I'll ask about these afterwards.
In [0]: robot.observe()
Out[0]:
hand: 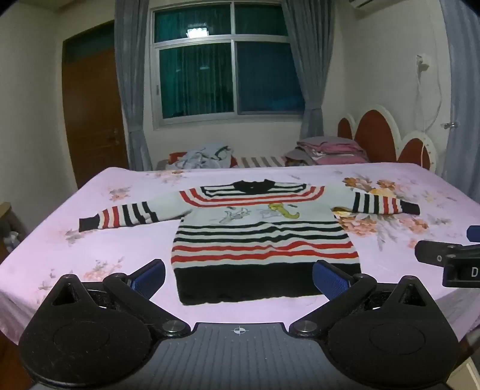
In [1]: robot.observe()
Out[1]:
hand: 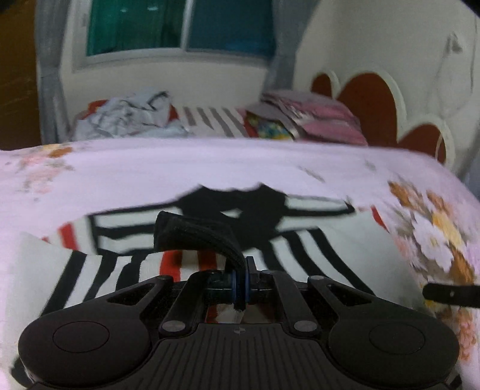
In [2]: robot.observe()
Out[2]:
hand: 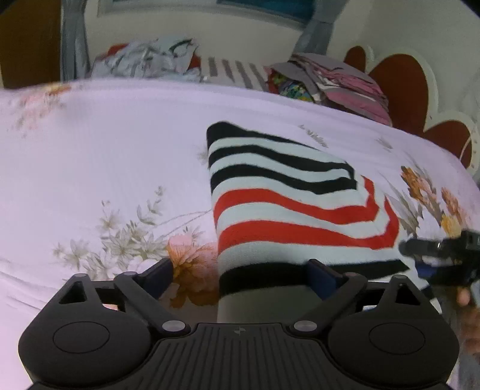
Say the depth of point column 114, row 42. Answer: 3.7 feet
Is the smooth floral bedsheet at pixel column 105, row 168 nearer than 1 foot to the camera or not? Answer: yes
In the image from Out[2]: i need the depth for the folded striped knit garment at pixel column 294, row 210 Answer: 0.6 feet
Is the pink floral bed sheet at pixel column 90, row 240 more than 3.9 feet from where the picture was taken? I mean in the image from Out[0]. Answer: no
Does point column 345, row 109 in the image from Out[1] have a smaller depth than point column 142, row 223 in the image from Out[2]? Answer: no
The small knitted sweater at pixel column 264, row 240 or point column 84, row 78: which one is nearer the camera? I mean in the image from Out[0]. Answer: the small knitted sweater at pixel column 264, row 240
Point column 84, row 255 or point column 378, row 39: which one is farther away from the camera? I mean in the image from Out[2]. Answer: point column 378, row 39
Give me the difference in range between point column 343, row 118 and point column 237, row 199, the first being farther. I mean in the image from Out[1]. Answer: 2.4 feet
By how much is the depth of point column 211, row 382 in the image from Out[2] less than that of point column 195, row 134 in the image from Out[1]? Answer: 3.8 feet
